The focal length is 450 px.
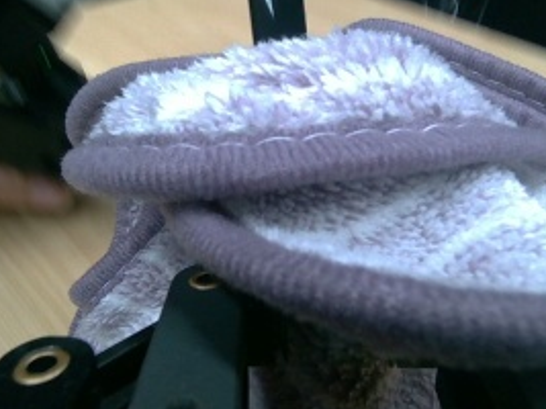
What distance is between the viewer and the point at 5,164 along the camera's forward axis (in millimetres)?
199

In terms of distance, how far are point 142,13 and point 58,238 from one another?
314 millimetres

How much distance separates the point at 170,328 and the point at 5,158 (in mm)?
167

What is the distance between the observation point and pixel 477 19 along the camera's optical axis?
172.5 cm

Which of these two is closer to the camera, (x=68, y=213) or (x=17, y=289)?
(x=17, y=289)

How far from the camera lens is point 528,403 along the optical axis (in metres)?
0.053

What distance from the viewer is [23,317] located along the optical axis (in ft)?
0.671

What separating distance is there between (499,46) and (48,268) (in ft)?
1.532

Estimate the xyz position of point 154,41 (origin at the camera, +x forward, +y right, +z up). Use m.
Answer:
(0.418, -0.111, 0.153)

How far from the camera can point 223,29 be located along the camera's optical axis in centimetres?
44.8

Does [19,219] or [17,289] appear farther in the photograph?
[19,219]

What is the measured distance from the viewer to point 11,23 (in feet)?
0.560

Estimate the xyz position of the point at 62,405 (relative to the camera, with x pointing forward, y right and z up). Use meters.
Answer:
(0.055, -0.026, -0.024)

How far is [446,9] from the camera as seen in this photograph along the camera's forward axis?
1.667 meters

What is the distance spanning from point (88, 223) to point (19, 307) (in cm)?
5.6

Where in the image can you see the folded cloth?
(407,217)

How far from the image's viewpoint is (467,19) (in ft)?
5.641

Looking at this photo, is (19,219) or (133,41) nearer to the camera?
(19,219)
